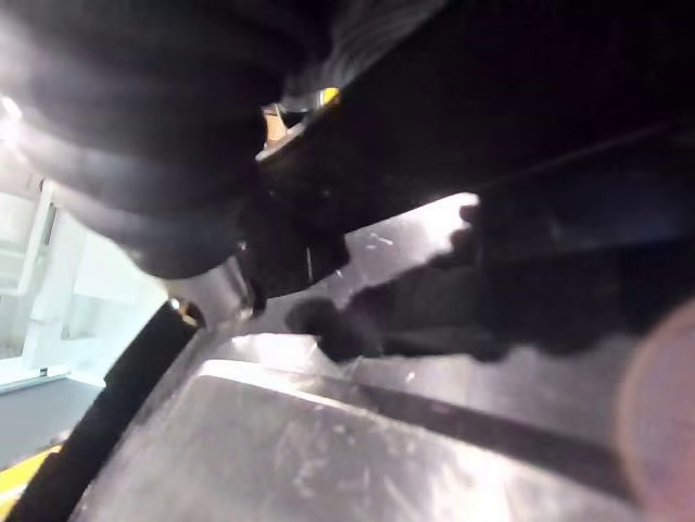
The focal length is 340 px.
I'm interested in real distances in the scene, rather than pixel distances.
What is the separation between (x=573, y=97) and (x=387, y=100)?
47 mm

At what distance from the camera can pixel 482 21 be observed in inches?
3.05

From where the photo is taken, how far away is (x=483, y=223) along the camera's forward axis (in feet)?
0.36

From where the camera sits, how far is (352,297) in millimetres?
126

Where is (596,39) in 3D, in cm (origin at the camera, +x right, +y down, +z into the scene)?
(6.1, -5.4, 7.7)

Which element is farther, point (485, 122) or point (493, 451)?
point (485, 122)

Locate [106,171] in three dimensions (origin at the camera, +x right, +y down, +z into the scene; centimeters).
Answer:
(-4.0, -1.9, 6.2)

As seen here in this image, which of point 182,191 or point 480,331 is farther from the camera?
point 480,331

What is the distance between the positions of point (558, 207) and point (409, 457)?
8.0cm

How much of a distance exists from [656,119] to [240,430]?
14.3 cm

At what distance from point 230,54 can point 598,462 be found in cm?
9.7

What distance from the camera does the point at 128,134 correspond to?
5.6 centimetres

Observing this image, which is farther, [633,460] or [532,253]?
[532,253]

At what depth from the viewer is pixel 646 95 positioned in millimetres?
84

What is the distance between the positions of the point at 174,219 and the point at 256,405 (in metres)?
0.07

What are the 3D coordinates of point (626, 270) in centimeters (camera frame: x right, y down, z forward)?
(7.4, -0.2, 8.6)

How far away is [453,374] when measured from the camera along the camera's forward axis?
0.291 feet

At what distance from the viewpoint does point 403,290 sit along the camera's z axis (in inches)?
4.62

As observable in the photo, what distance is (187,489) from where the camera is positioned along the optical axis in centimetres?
9.4

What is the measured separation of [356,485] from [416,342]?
0.04 m

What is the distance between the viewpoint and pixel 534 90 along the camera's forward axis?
87 mm
